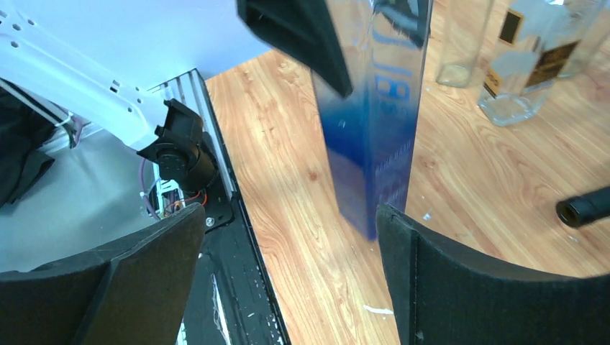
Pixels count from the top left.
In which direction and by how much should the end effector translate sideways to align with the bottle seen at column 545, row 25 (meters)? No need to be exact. Probably 0.26 m right.
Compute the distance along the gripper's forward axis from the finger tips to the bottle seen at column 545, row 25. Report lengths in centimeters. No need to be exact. About 24 cm.
